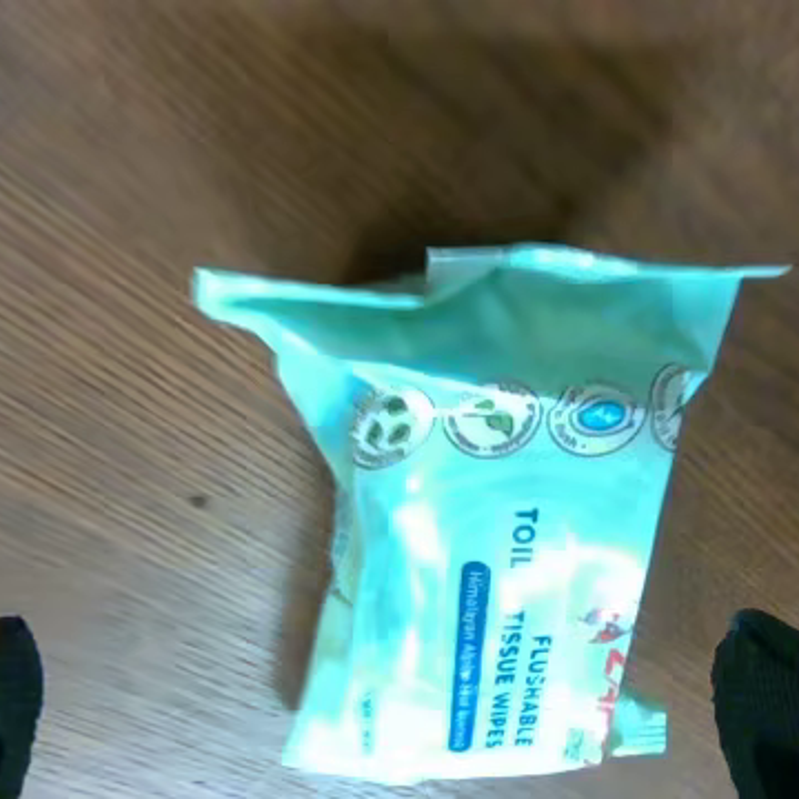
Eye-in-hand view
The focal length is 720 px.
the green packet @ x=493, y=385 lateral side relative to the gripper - Right.
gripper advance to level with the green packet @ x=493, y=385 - 22 millimetres.
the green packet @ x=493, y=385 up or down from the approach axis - Up.
